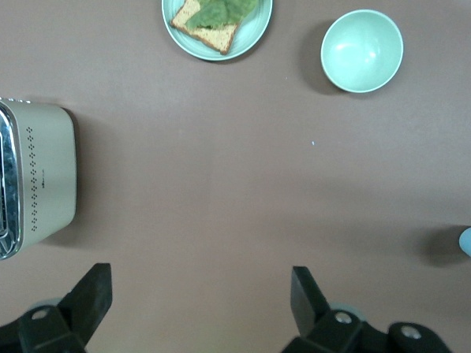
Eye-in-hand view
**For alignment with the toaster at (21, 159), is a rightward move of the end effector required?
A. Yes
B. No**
B

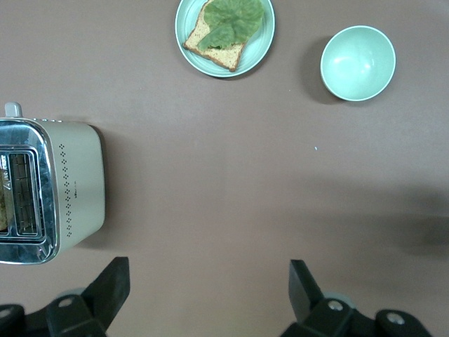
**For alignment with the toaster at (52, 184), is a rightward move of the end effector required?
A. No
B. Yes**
A

